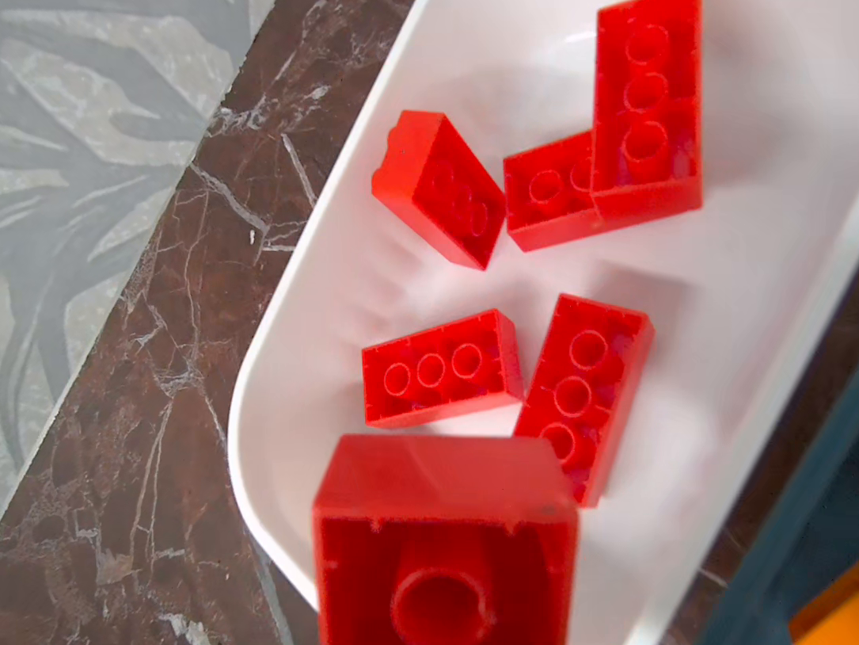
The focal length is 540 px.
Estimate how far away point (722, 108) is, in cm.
19.9
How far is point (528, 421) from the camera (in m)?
0.190
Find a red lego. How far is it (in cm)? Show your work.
Location: (450, 371)
Edge pixels: (430, 329), (449, 416)
Apparent size = sqrt((449 - 430)^2 + (416 - 329)^2) = 89 px
Physical size ≈ 3.4 cm
Depth = focal length * physical size / apparent size = 540 * 3.4 / 89 = 20.6 cm
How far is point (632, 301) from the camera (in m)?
0.202
